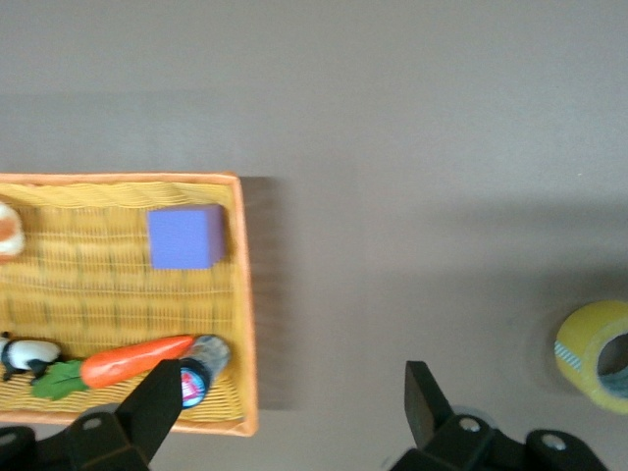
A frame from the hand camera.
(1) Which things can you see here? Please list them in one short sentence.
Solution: I can see a basket holding a purple block, a carrot, a black and white figure, a small cylindrical container and a brown and white item, plus a yellow roll of tape and two black gripper fingers.
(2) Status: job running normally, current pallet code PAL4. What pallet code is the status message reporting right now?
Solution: The current pallet code is PAL4.
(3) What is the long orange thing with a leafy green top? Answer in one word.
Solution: Carrot
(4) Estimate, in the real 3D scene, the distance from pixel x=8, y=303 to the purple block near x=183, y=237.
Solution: About 287 mm
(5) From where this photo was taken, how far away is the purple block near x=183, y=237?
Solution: About 382 mm
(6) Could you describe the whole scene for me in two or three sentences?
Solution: A yellow woven basket with an orange-brown rim sits on a plain grey surface, holding a few small objects including a purple block and a carrot. A roll of yellow tape lies by itself off to the right. Two black gripper fingers reach in from the bottom of the view.
